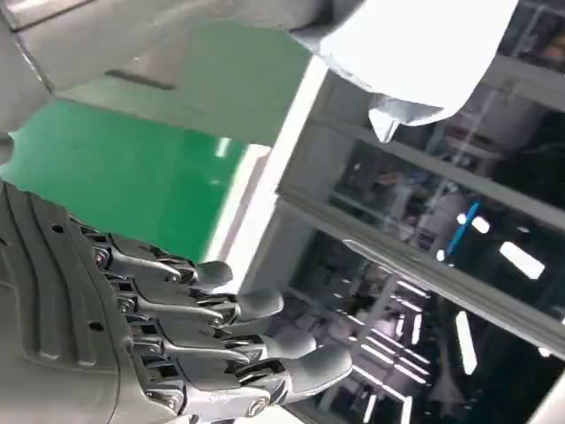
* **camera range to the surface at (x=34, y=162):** 384 millimeters
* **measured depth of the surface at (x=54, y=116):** 382 millimeters
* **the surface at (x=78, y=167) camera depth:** 433 millimeters
